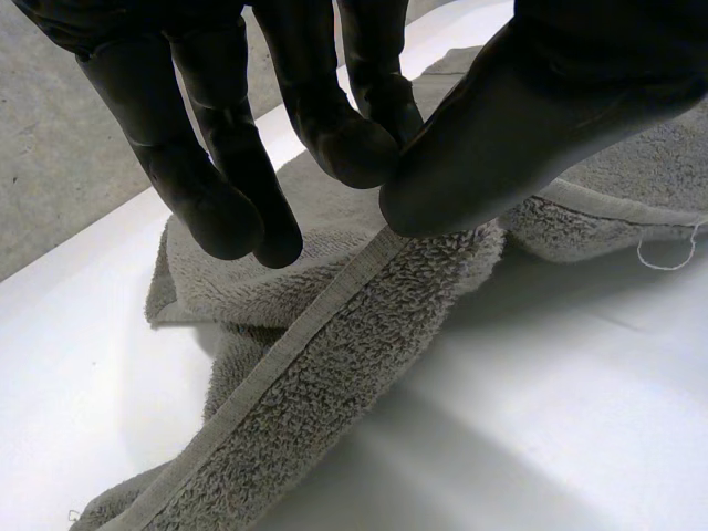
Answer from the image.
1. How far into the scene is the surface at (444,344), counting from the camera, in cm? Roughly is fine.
Somewhere near 22 cm.
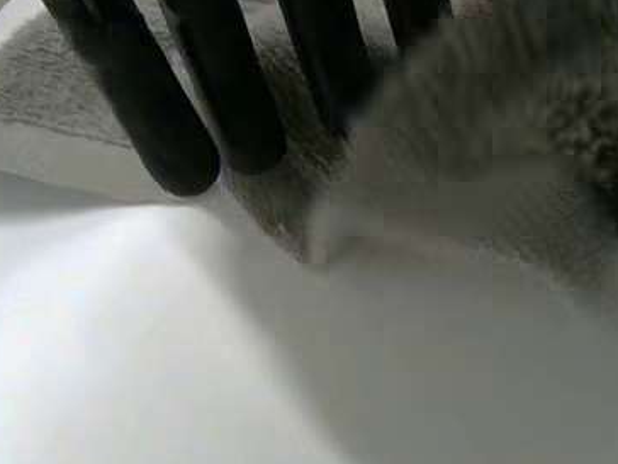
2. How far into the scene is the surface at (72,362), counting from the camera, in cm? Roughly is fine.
Somewhere near 20 cm.
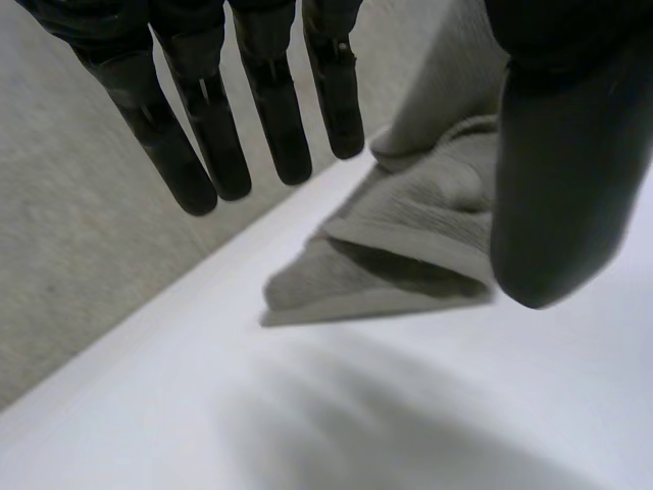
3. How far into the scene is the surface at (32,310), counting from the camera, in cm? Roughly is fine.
Somewhere near 56 cm.
